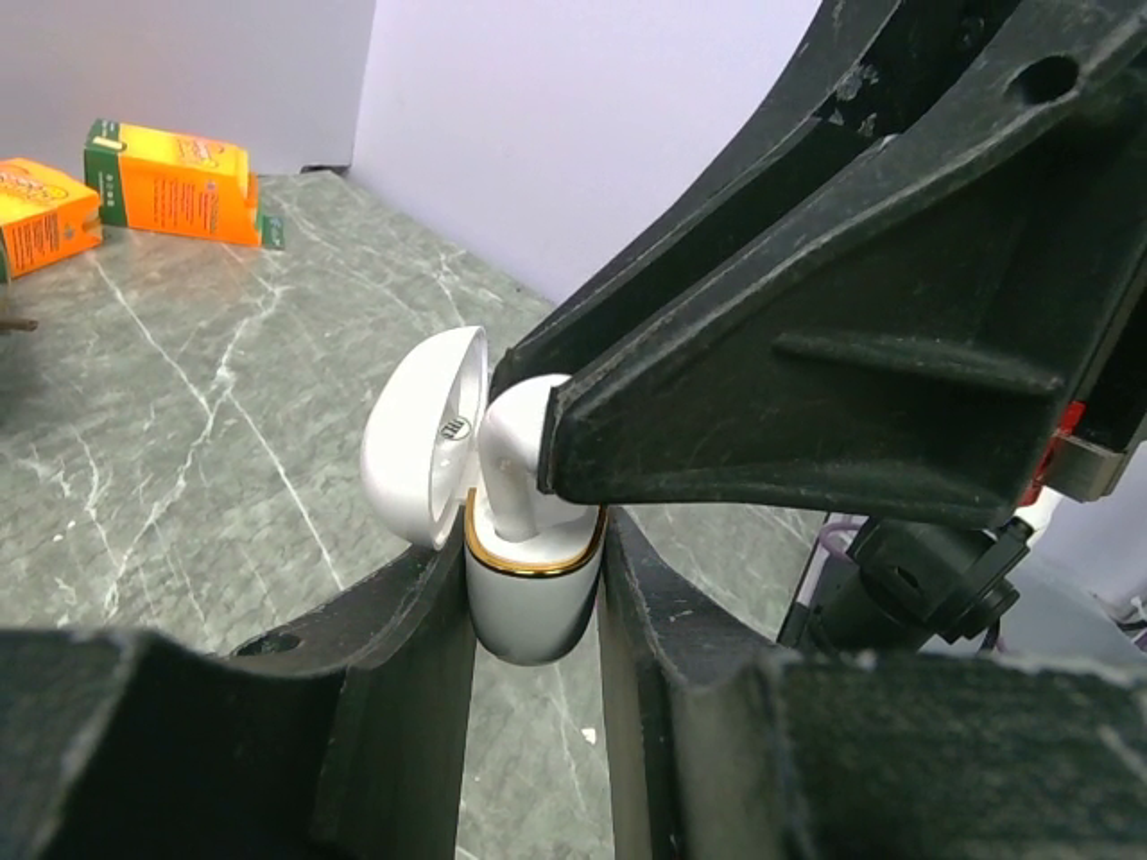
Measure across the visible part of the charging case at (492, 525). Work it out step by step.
Real size: about 5.9 cm
Endpoints: (436, 336), (534, 664)
Size in the image = sqrt((534 - 436)^2 + (664 - 336)^2) = 342 px
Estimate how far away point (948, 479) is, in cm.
11.4
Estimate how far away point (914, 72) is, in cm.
11.4
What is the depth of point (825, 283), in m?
0.093
